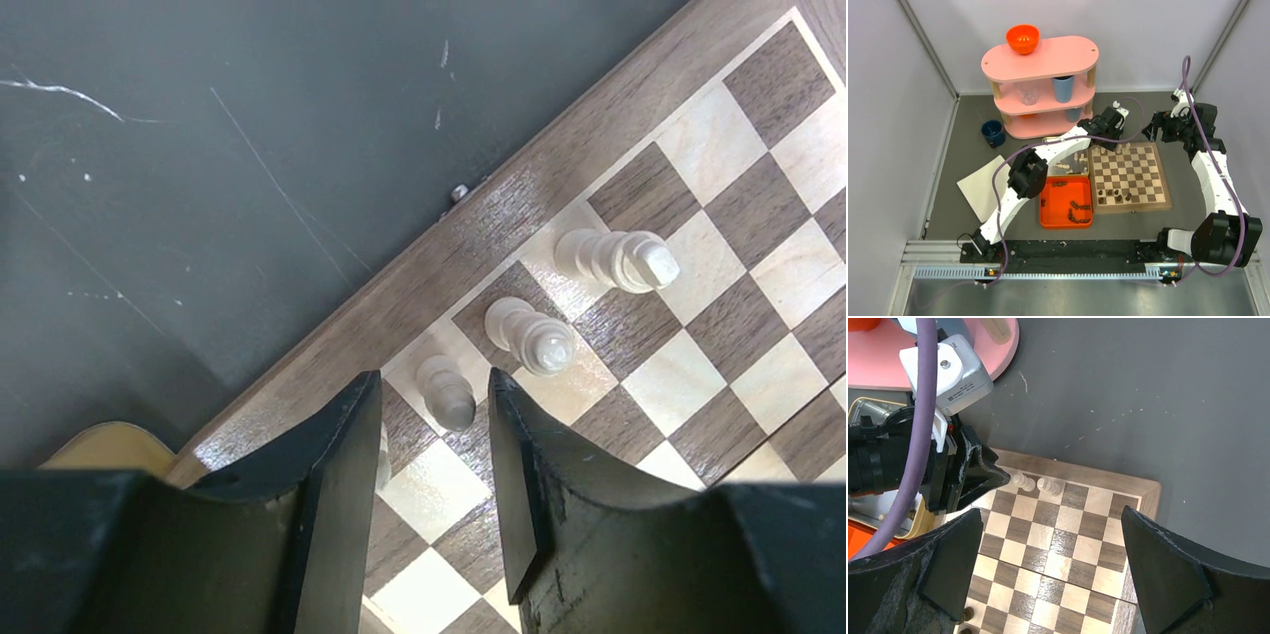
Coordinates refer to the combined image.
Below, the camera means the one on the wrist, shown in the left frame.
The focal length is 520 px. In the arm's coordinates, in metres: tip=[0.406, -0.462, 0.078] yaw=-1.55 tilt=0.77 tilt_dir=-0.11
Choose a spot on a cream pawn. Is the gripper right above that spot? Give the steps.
Cream pawn: pixel (447, 392)
Spot straight below the gripper: (426, 372)
Offset right in the image ≈ 0.004 m
Offset up in the image ≈ -0.003 m
Image right, in the arm's axes = (cos(yaw), sin(yaw)) = (cos(-1.55), sin(-1.55)) = (0.021, -1.000)
Image up, in the arm's axes = (-sin(yaw), cos(yaw)) = (1.000, 0.021)
Move = offset right × image right + offset up × image up = 0.004 × (0.021, -1.000) + (-0.003) × (1.000, 0.021) = (-0.003, -0.004) m
Target = tip + move = (0.406, -0.462) + (-0.003, -0.004) = (0.403, -0.466) m
Length of the move = √((-0.003)² + (-0.004)²) = 0.005 m
Lined up (within 0.02 m)? 0.005 < 0.02, so yes
